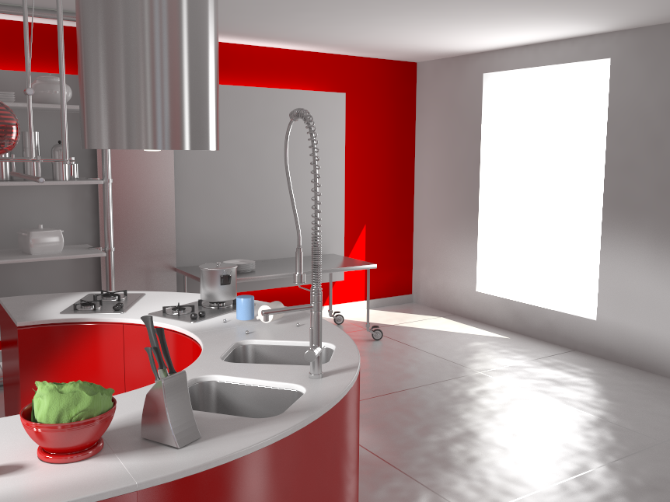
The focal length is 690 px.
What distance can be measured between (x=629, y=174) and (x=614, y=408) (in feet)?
6.03

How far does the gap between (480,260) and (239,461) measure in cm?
523

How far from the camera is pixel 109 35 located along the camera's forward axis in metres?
3.00

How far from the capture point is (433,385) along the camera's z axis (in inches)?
194

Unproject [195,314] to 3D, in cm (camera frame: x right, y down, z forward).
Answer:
(-64, 29, 318)

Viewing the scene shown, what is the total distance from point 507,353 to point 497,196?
5.77 feet

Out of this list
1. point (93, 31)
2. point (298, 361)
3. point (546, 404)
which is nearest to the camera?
point (298, 361)

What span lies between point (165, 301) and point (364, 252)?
12.5 ft

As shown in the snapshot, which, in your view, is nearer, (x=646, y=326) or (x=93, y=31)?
(x=93, y=31)

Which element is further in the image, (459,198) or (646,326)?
(459,198)

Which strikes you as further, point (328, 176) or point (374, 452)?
point (328, 176)

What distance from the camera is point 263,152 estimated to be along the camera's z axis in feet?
20.1

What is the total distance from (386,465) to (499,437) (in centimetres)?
77

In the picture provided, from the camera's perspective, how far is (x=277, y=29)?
17.7 feet

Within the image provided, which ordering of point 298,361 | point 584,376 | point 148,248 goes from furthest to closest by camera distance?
point 148,248 → point 584,376 → point 298,361

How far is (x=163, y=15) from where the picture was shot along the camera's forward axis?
118 inches

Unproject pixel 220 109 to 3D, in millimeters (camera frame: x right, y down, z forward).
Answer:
(-970, -1196, 5852)

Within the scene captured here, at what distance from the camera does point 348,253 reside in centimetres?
710

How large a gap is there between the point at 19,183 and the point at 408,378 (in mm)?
2985

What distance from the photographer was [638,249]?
17.1 feet

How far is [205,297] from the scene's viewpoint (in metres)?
3.39

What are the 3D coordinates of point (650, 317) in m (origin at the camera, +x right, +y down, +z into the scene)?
(2.40, 0.51, 5.17)

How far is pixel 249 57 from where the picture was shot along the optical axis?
20.5 feet
